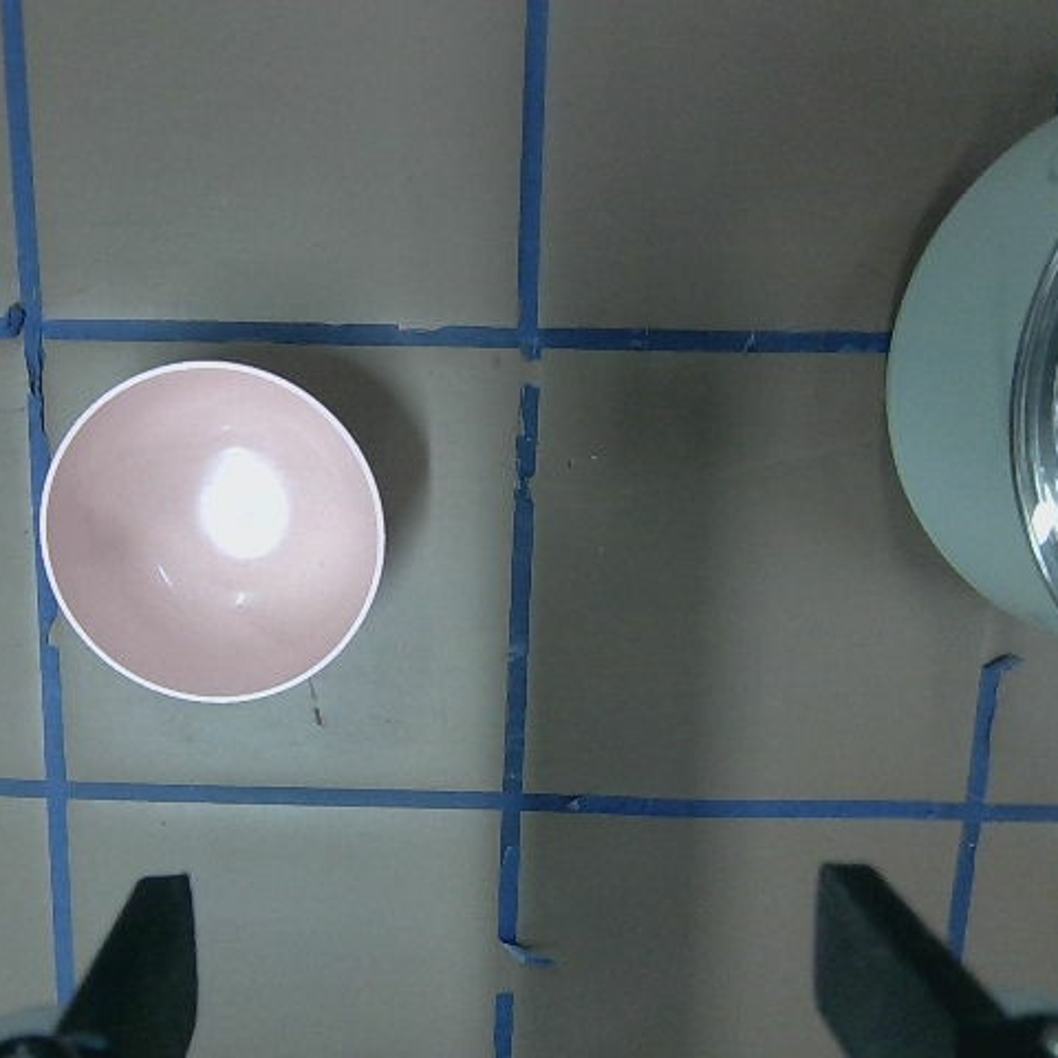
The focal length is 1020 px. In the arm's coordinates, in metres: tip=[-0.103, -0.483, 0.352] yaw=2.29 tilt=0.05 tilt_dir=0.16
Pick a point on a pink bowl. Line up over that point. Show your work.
Pink bowl: pixel (214, 512)
Going straight down, the gripper lands at: (463, 539)
Error right in the picture ≈ -0.124 m
Error up in the picture ≈ 0.014 m
Picture right, in the arm's axes = (cos(yaw), sin(yaw)) = (cos(2.29), sin(2.29)) = (-0.659, 0.752)
Picture up, in the arm's axes = (-sin(yaw), cos(yaw)) = (-0.752, -0.659)
Move = error right × picture right + error up × picture up = -0.124 × (-0.659, 0.752) + 0.014 × (-0.752, -0.659) = (0.071, -0.102) m
New position = tip + move = (-0.103, -0.483) + (0.071, -0.102) = (-0.032, -0.585) m
Length of the move = √(0.071² + (-0.102)²) = 0.124 m
Lined up before moving (within 0.02 m)? 0.124 ≥ 0.02, so no
